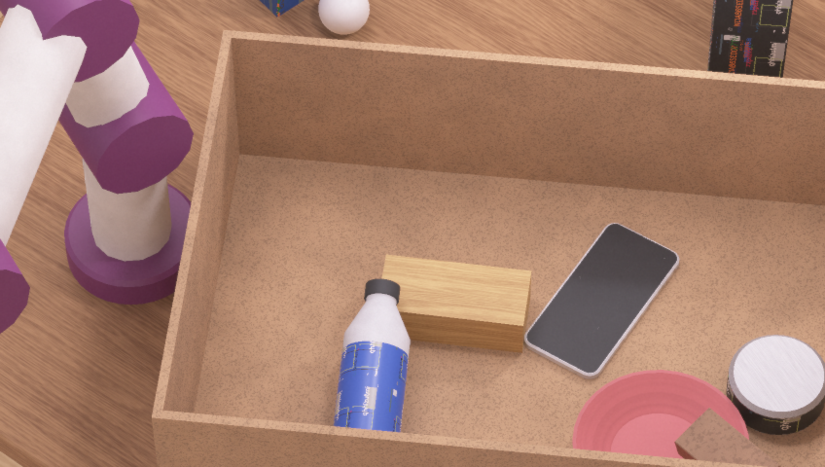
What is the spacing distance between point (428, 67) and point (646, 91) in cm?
18.9

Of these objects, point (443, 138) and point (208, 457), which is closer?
point (208, 457)

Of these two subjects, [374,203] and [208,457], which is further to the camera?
[374,203]

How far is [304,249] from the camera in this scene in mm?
3054

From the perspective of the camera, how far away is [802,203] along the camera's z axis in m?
3.081

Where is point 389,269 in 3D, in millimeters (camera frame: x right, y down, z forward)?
(-20, 32, 2989)

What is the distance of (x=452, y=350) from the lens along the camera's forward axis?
2991 mm

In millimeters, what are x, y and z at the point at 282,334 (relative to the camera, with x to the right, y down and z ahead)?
(-113, 88, 3001)

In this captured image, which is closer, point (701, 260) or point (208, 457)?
point (208, 457)

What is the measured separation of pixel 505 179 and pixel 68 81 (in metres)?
0.535

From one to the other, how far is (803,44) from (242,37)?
21.65 inches

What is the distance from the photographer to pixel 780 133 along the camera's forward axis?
3003mm

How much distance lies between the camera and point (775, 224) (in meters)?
3.068

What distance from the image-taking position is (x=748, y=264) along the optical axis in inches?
119.80

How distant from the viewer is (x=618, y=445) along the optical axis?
2929 mm

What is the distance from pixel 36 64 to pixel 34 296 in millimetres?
398

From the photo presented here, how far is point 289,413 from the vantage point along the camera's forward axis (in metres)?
2.954
